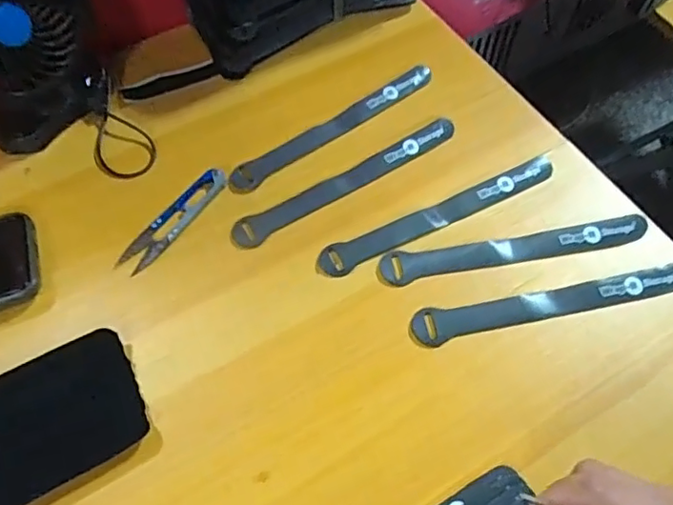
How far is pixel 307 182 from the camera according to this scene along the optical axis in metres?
0.451

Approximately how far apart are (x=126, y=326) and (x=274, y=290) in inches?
4.06

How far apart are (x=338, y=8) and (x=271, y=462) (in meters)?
0.383

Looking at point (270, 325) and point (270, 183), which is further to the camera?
point (270, 183)

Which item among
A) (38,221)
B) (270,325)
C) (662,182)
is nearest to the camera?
(270,325)

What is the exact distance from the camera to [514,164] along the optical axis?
45.7cm

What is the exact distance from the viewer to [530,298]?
39.7cm

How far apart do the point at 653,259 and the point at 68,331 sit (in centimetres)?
41.5

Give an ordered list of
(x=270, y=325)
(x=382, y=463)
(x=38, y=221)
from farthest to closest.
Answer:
(x=38, y=221) → (x=270, y=325) → (x=382, y=463)

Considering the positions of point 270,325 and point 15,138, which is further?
point 15,138

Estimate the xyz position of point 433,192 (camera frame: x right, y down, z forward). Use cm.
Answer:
(7.4, -4.6, 44.2)

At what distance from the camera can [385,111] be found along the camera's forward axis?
1.595 feet

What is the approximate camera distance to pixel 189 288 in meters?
0.409

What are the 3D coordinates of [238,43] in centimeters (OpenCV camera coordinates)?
(-8.2, -17.5, 48.3)

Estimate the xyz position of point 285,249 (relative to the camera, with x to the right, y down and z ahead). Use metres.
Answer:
(-0.037, -0.002, 0.424)

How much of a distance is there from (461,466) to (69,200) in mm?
344

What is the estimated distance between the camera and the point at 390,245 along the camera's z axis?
0.424m

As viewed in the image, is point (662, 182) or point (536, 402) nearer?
point (536, 402)

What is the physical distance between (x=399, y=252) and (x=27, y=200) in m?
0.291

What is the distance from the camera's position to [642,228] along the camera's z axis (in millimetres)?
424

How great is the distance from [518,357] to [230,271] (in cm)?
20.8

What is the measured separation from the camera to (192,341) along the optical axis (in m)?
0.386

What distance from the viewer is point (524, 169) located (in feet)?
1.492
